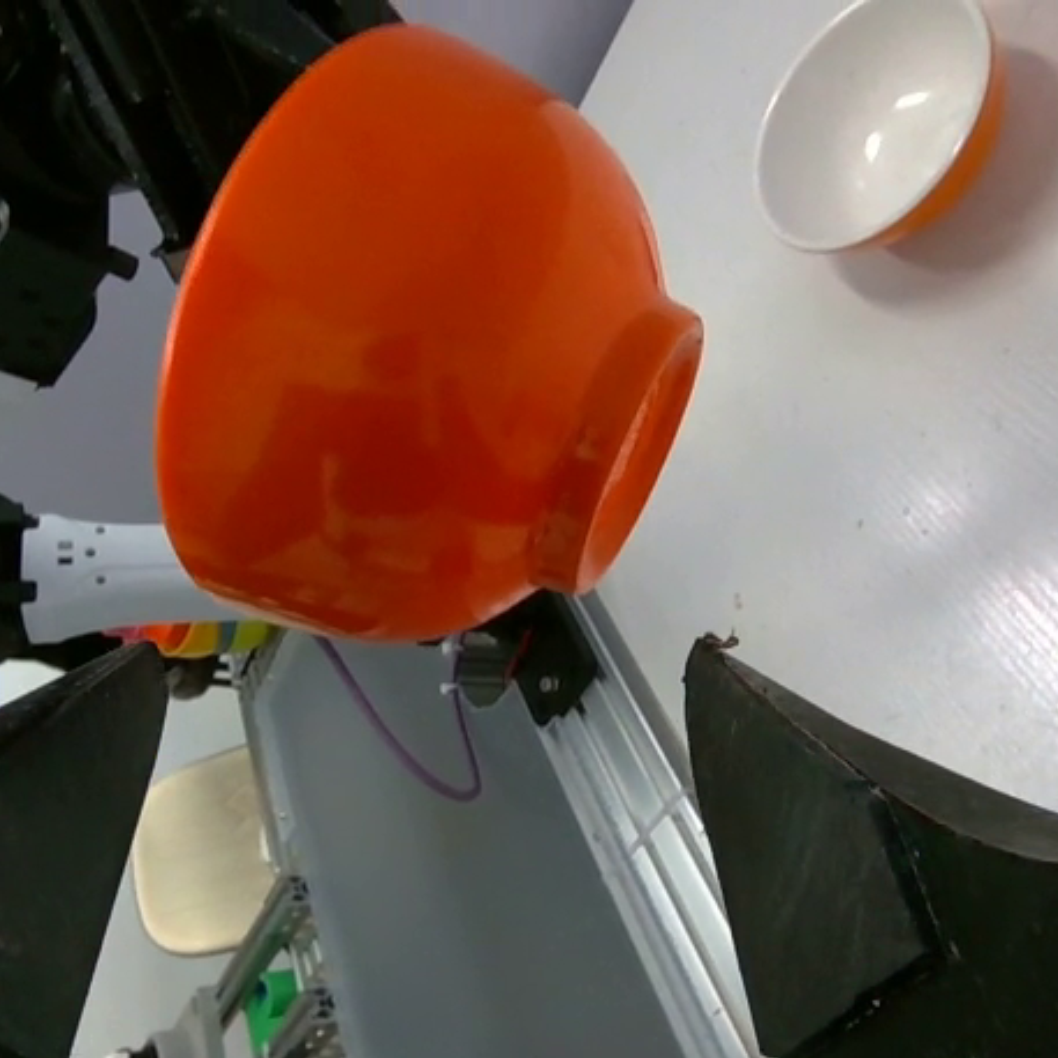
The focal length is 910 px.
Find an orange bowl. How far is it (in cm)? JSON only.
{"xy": [431, 357], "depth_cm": 12.7}
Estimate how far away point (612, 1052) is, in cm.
54.7
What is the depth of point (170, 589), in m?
0.533
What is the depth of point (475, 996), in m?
0.674
